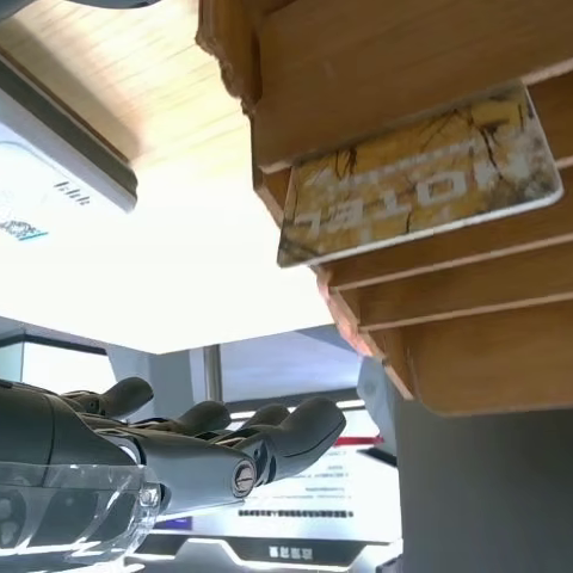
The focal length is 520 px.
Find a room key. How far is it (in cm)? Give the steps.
Location: (421, 176)
Edge pixels: (283, 209), (546, 141)
Apparent size = √((546 − 283)² + (209 − 141)²) = 272 px
Actual size ≈ 5.2 cm
Distance = focal length × actual size / apparent size = 520 × 5.2 / 272 = 9.9 cm
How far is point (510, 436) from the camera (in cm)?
23.1
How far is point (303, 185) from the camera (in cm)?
12.1
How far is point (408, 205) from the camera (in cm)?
9.8
